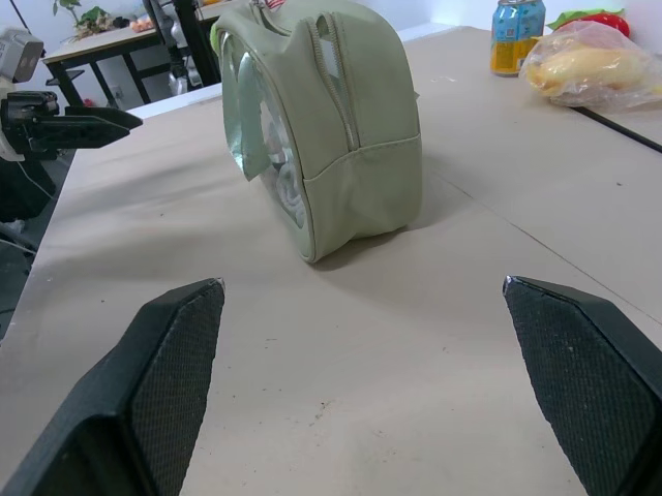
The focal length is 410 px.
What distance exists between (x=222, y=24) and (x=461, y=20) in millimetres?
725

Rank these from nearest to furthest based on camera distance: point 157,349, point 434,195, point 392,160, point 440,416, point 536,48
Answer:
point 157,349 → point 440,416 → point 392,160 → point 434,195 → point 536,48

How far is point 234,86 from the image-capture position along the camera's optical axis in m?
0.356

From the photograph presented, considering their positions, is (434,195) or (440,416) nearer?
(440,416)

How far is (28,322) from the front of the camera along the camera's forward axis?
315 millimetres

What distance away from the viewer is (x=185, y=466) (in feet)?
0.243

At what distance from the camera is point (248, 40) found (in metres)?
0.241

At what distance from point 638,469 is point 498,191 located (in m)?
0.309

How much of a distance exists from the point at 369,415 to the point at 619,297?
0.161 m

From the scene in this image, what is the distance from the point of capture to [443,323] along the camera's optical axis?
242 millimetres

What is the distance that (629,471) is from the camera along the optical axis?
0.204 feet

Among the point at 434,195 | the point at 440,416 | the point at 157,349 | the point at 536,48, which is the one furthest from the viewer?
the point at 536,48

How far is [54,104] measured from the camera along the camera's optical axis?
0.386m

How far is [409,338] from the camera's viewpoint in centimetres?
23.9

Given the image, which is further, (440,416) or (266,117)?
(266,117)

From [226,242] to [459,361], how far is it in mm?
218

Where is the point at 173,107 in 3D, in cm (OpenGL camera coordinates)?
(-28.2, 25.5, -74.5)

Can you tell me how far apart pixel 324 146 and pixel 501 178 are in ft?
0.633

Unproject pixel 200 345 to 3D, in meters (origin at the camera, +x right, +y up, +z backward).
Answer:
(-0.026, -0.020, -0.084)

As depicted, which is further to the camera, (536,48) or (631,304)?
(536,48)

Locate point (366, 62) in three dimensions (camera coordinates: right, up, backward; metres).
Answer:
(0.023, 0.107, -0.236)

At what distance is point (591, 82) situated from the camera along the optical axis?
42.9 centimetres

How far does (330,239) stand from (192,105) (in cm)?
56.3
